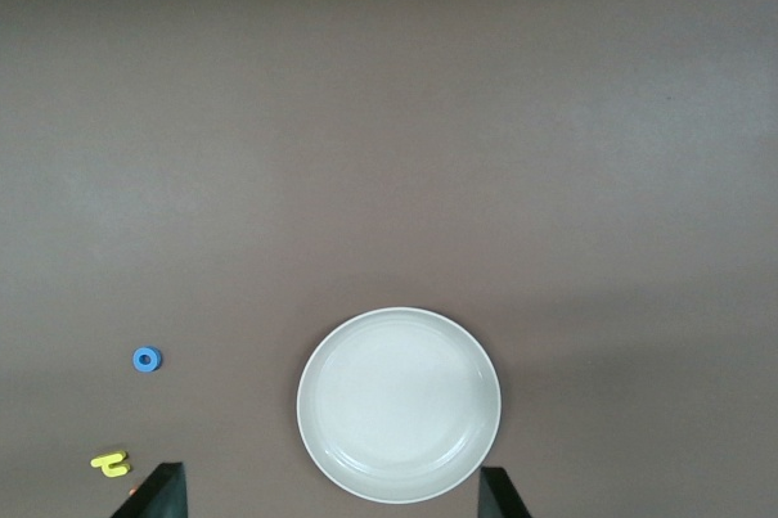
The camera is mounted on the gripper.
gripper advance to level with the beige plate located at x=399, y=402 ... 13.1 in
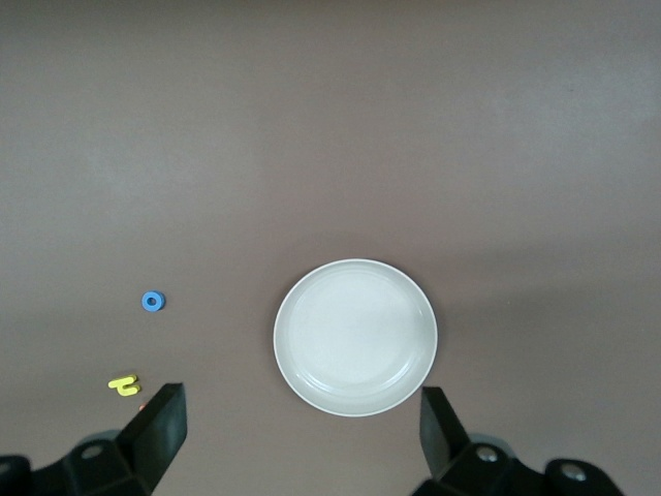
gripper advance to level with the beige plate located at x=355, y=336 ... 13.1 in
